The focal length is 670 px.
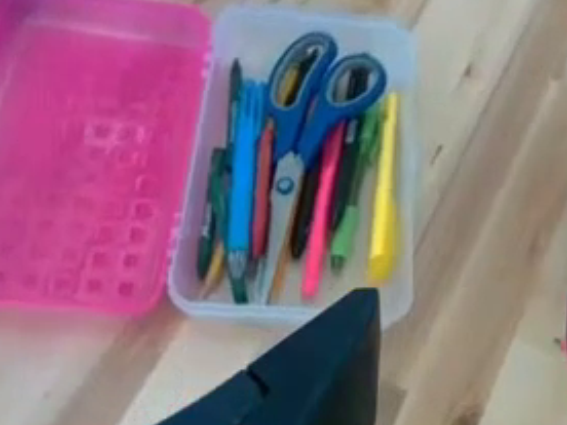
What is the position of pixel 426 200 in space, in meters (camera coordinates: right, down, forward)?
(0.095, -0.008, 0.430)

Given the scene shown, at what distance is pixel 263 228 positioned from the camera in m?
0.399

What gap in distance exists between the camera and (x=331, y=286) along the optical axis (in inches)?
15.79

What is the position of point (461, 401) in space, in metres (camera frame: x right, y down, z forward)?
(0.102, 0.108, 0.370)

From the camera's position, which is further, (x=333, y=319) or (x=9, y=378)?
(x=9, y=378)

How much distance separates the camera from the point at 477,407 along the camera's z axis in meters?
0.368

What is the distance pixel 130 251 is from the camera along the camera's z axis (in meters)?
0.414

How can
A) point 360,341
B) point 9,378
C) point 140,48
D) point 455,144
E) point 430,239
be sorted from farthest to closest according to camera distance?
point 140,48
point 455,144
point 430,239
point 9,378
point 360,341

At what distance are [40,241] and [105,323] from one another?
0.064 metres

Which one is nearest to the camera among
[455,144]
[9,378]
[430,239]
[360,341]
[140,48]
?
[360,341]

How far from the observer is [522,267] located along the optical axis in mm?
406

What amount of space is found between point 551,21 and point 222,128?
0.274 m

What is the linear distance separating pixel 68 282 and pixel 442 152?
0.244 metres

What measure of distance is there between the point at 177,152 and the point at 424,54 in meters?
0.192

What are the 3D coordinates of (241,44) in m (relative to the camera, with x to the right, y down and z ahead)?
(-0.027, -0.118, 0.478)

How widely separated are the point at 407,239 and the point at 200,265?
0.121 meters

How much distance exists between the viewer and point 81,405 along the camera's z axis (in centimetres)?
38.0

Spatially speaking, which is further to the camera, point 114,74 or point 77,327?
point 114,74

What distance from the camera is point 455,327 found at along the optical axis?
0.390m

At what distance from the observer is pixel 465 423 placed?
364mm

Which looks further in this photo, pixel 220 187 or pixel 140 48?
pixel 140 48

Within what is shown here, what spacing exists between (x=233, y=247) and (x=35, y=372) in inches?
4.82

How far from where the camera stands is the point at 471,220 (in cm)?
42.2
